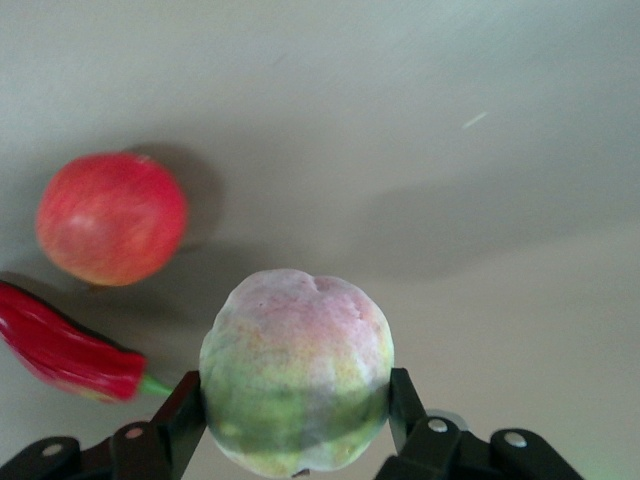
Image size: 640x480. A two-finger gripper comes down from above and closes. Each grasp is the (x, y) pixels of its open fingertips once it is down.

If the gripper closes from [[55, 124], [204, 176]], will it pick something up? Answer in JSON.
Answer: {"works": false, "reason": "slips"}

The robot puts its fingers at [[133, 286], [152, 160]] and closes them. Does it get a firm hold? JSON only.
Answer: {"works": true}

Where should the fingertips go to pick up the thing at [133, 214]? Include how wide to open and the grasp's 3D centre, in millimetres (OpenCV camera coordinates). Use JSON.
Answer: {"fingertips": [[77, 145], [151, 281]], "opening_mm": 88, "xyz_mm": [-120, -14, 225]}

